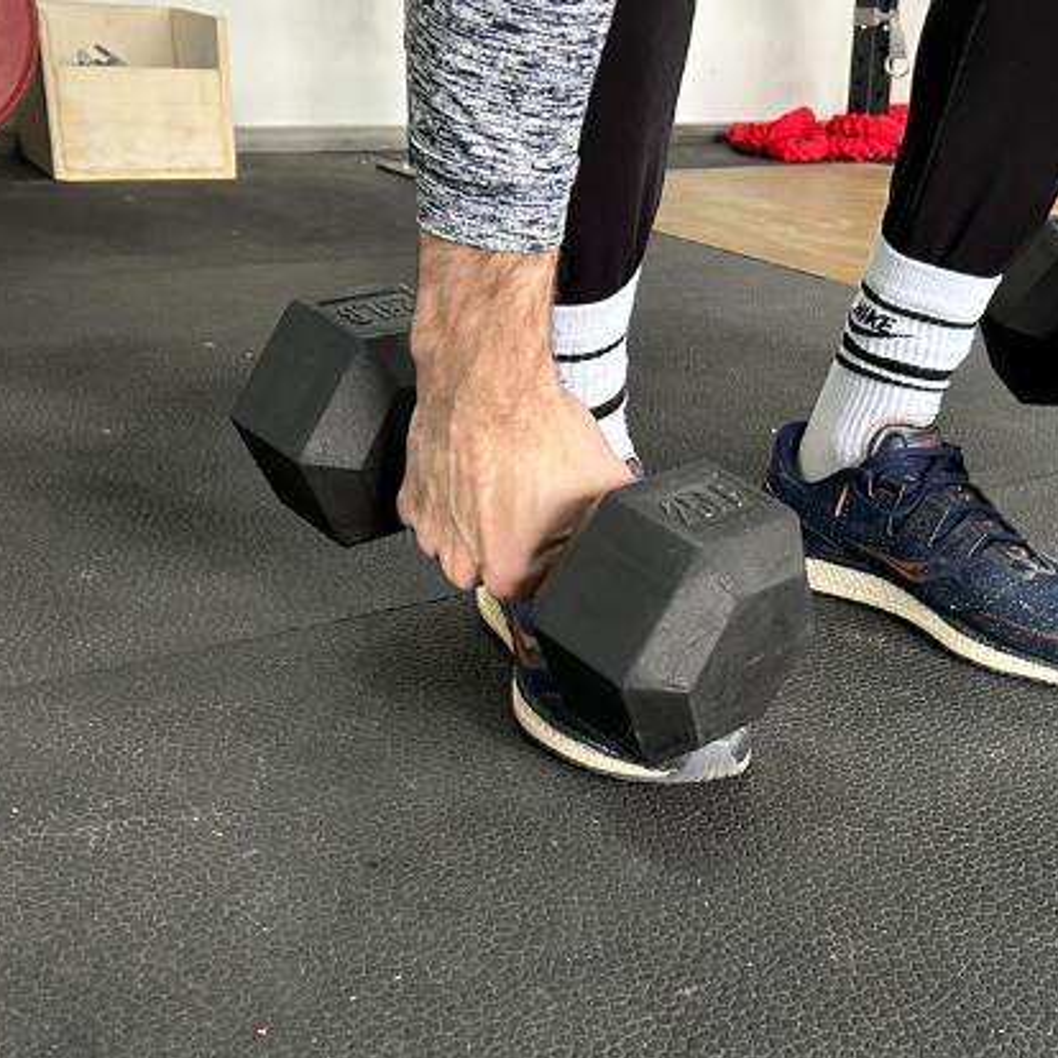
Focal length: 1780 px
Question: Quick one: the black rubber dumbbell near (617,586) nearer the lens than the blue running shoe near (949,563)? (Y/N)
Answer: Y.

Question: Of the white crew sock near (893,356) and the spot at pixel (647,905), which lies nearer to the camera?
Answer: The spot at pixel (647,905).

Question: Given the spot at pixel (558,44) and the spot at pixel (905,624), return the one closer to the camera.
Answer: The spot at pixel (558,44).

Question: Checking: how far is the spot at pixel (632,113) from my camera right now, in centimeters?
Answer: 89.0 centimeters.

Question: what is distance between the white crew sock near (893,356) and the blue running shoe near (949,563)
Answer in centimeters.
Answer: 13.0 centimeters.

